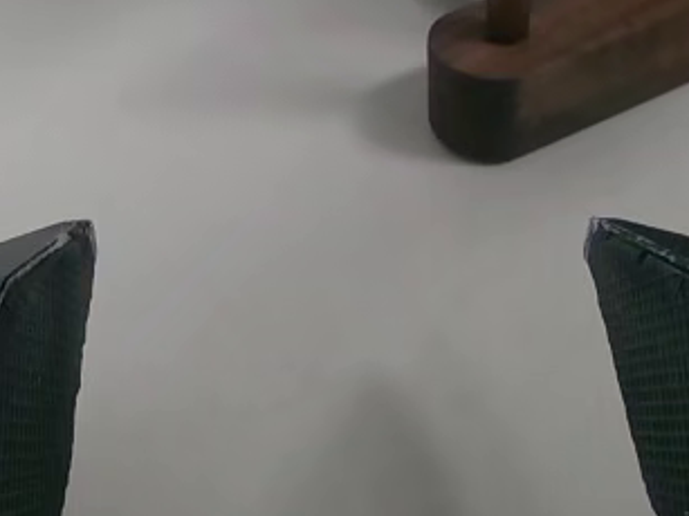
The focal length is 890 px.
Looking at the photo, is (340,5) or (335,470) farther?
(340,5)

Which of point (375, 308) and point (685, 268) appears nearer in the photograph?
point (685, 268)

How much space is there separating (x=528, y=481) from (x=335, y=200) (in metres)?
0.057

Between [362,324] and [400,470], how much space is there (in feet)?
0.078

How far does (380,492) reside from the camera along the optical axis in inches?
4.51

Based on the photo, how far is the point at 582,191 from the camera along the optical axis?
0.489 ft

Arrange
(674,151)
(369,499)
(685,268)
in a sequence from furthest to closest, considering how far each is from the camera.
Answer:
(674,151)
(369,499)
(685,268)

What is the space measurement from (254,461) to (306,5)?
0.369ft

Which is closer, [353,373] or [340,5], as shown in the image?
[353,373]

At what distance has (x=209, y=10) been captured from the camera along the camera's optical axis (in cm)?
19.4

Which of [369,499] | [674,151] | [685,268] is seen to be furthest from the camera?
[674,151]

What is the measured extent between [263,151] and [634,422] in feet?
0.275

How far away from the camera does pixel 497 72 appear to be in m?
0.147

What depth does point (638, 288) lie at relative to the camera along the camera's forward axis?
3.74 inches

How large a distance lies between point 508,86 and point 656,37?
0.031 m

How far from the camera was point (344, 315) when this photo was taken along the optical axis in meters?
0.133

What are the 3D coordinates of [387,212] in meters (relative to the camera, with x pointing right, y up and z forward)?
(0.007, 0.008, 0.148)

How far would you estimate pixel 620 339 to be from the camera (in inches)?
4.00

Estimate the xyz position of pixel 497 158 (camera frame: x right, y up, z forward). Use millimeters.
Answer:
(26, 17, 156)

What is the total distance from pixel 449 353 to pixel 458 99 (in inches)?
1.83

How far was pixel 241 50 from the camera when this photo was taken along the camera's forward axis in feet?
0.598

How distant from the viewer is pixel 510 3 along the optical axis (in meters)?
0.146

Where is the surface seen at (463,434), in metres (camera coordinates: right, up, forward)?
(0.015, -0.023, 0.119)
